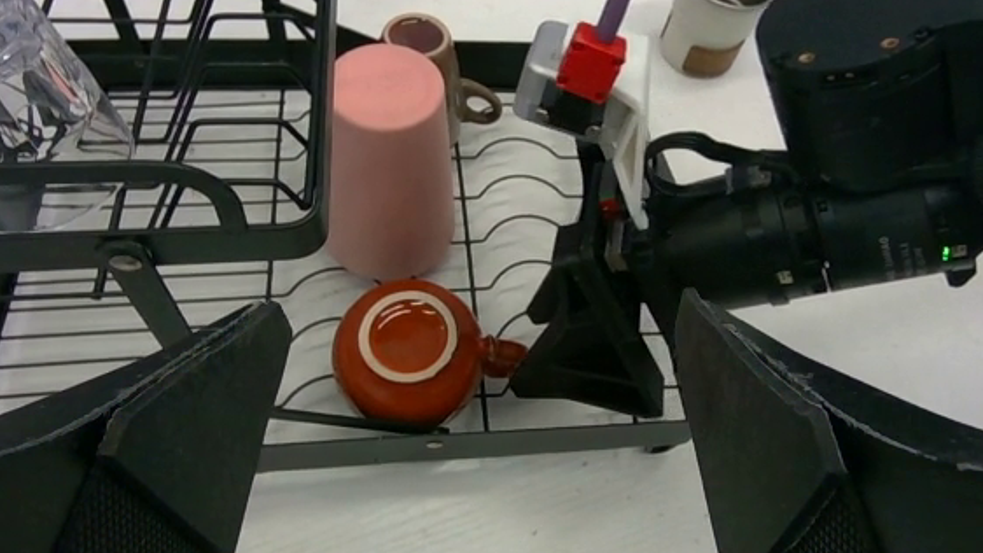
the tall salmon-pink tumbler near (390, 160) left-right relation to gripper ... left
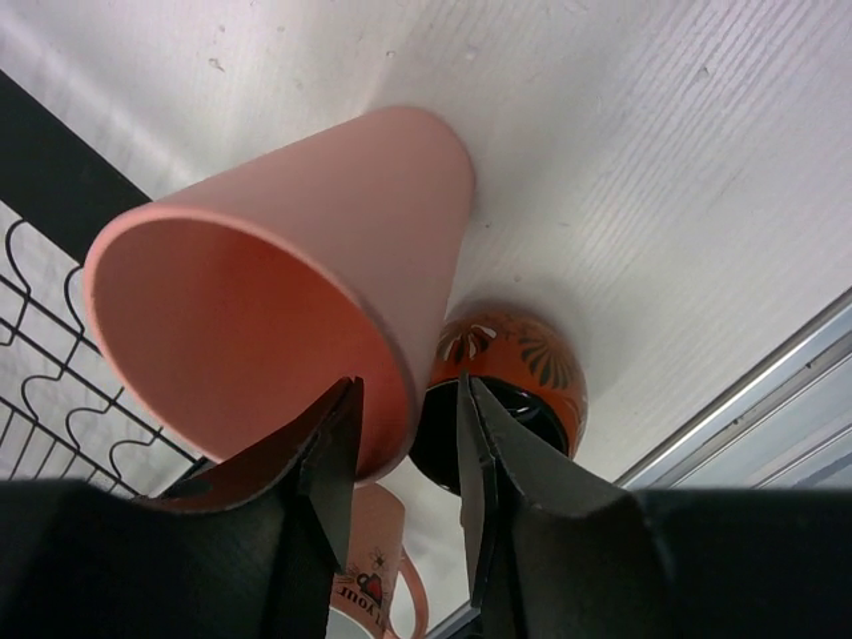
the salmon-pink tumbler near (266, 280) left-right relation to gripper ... left
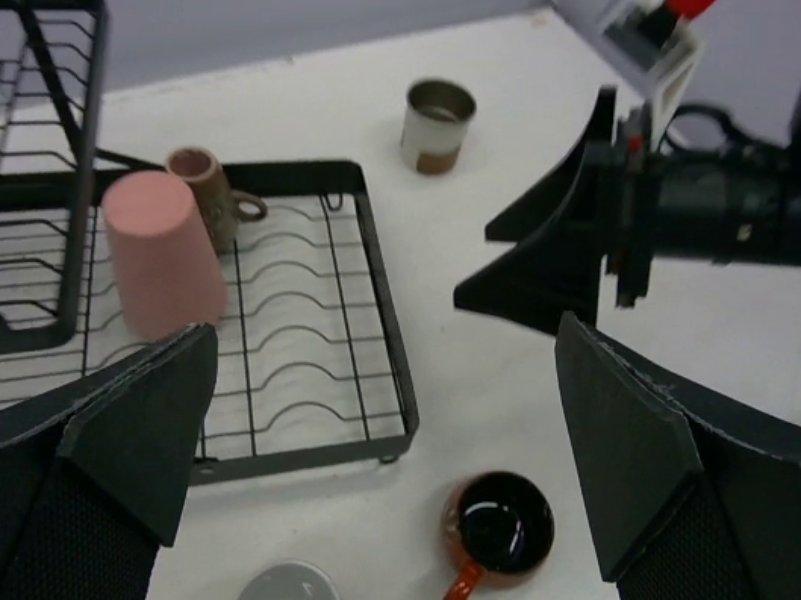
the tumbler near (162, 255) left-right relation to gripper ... left
